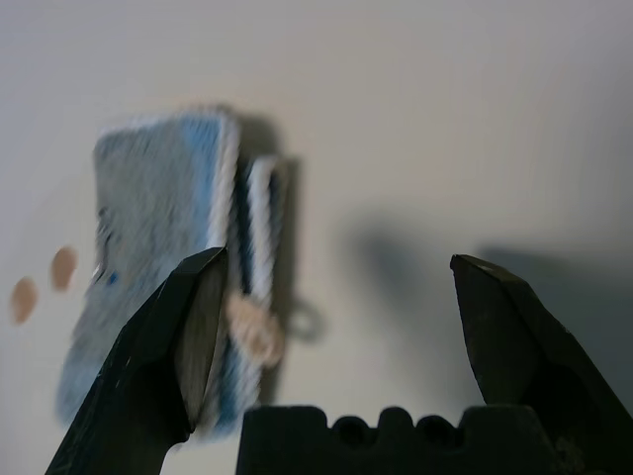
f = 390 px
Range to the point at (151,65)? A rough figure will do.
Approx. 0.24m.
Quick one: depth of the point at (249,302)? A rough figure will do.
Approx. 0.16m.
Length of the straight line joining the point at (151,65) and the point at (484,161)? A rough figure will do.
Approx. 0.20m.
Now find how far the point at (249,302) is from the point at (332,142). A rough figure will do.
Approx. 0.07m.
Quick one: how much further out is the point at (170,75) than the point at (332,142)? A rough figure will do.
Approx. 0.06m.
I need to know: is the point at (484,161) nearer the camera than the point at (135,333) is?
No.
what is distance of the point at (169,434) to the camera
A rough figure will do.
Approx. 0.08m.
